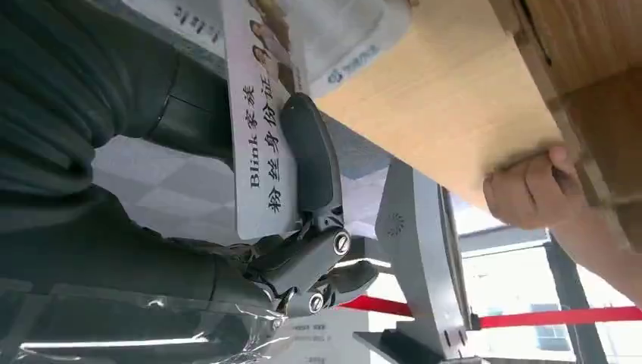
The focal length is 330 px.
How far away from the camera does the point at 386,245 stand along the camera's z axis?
1.246m

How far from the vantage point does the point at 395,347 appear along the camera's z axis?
3.736 ft

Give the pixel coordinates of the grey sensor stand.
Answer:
[416, 250]

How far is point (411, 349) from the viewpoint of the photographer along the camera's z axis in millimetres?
1122

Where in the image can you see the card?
(258, 129)
